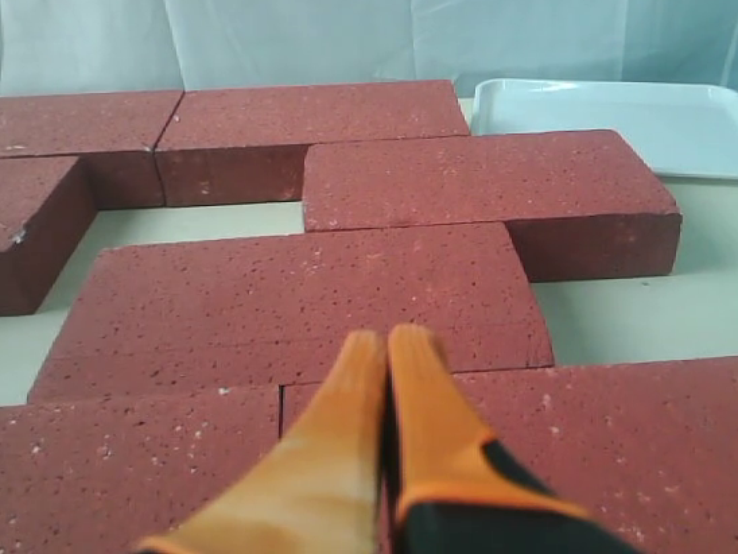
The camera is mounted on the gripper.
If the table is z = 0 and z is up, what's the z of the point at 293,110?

1.7 inches

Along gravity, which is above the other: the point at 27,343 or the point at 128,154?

the point at 128,154

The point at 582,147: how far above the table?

1.9 inches

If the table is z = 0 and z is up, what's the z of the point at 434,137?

1.8 inches

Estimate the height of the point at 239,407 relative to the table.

2.3 inches

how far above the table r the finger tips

7.5 inches

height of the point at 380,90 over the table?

1.6 inches

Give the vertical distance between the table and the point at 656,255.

0.7 inches

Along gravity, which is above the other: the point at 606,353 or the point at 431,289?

the point at 431,289

